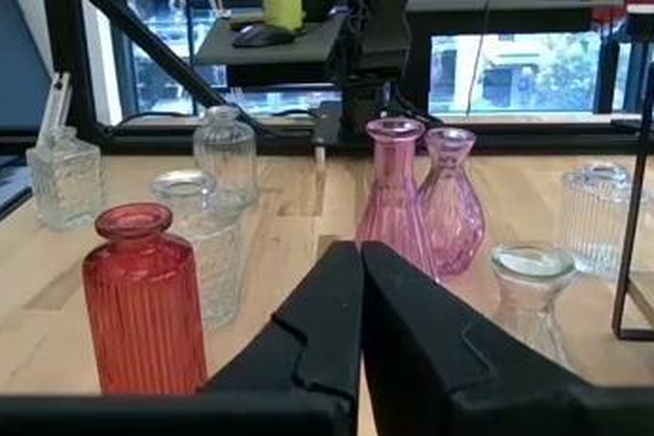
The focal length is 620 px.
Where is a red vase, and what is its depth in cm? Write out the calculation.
Location: (137, 272)
Edges: (88, 307), (197, 294)
Size in the image = sqrt((197 - 88)^2 + (307 - 294)^2) = 110 px
Actual size: about 4.9 cm
Distance from the camera = focal length * actual size / size in the image = 620 * 4.9 / 110 = 27.6 cm
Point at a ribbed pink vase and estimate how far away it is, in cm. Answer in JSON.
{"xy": [391, 224], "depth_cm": 38.4}
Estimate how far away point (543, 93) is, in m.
2.839
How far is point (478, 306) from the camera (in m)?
0.438
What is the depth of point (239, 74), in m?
1.062
